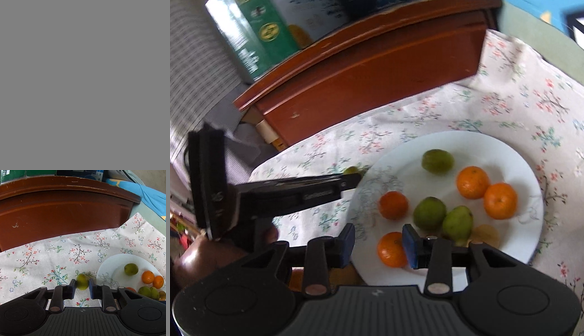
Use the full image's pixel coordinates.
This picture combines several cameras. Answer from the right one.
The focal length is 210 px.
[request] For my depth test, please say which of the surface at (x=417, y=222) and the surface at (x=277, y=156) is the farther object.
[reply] surface at (x=277, y=156)
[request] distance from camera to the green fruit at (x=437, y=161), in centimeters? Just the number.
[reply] 21.7
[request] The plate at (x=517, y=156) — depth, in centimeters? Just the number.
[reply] 18.7
